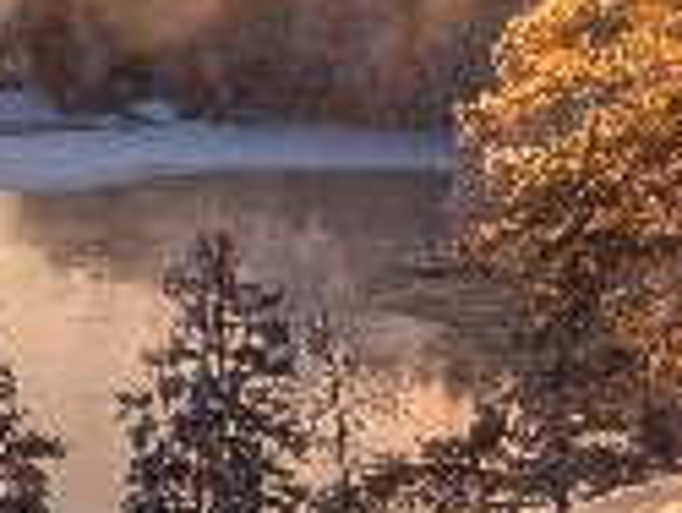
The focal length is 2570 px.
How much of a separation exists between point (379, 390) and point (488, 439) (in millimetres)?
12160

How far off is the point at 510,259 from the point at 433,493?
20.7 m

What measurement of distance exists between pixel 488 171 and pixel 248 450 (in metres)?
16.6

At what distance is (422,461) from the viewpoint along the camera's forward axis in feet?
131

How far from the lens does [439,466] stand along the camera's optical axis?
3793cm

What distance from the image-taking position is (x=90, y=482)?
42.2m

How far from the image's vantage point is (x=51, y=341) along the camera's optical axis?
57794mm

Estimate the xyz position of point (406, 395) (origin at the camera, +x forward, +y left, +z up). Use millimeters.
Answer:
(49682, -1226, -2671)

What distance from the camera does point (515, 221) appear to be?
59.2 feet

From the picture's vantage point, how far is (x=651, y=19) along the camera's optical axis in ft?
52.3

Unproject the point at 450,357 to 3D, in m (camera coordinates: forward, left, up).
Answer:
(54.03, -2.23, -2.10)

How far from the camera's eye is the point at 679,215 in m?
18.0

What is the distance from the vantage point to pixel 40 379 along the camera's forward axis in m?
51.8

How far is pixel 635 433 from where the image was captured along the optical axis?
3540 centimetres

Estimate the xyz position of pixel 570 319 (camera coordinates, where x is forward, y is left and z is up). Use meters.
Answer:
(19.17, -1.66, -0.46)

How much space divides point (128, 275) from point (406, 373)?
2150 centimetres

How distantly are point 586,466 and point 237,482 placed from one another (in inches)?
218
